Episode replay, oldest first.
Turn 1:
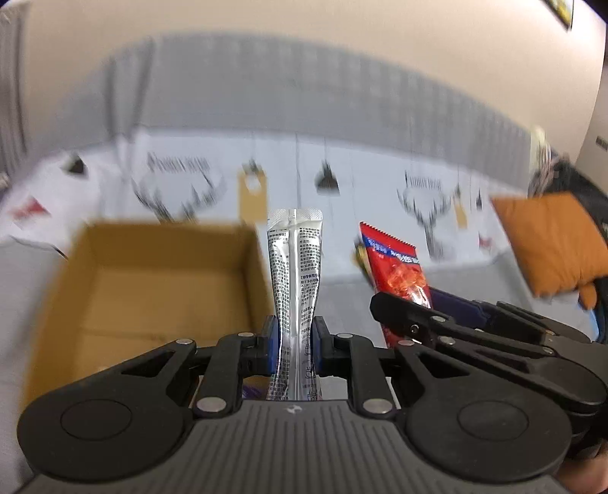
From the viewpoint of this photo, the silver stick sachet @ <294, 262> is seventeen centimetres away.
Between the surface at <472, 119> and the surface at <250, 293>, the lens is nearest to the surface at <250, 293>.
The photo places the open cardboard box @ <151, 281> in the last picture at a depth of forty-two centimetres.
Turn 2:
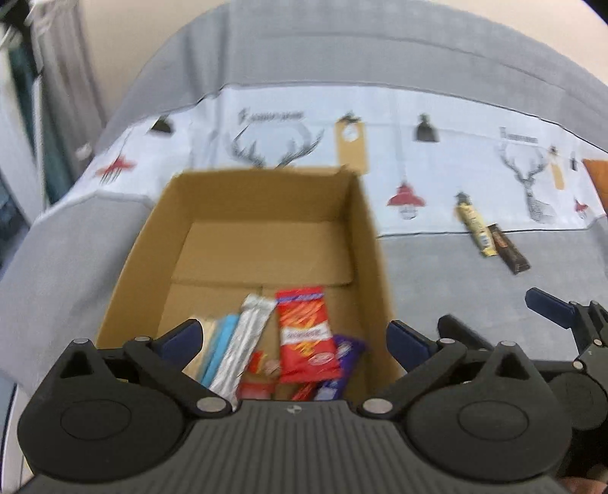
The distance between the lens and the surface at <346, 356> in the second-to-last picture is ten centimetres.
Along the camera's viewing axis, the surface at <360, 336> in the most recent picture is thirty-three centimetres out.
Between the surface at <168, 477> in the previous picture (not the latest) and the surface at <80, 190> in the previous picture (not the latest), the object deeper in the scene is the surface at <80, 190> in the previous picture (not the latest).
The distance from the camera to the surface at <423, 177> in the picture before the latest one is seventy centimetres.
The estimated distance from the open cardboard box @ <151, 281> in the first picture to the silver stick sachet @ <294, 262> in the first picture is thirty-five centimetres.
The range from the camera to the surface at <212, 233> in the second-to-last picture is forty-two centimetres.
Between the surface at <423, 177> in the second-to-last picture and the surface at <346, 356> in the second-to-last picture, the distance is seventy-two centimetres.
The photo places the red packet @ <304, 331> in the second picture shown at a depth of thirty-one centimetres.
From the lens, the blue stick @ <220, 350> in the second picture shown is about thirty centimetres away.
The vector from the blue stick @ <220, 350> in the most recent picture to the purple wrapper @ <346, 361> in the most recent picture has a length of fourteen centimetres.
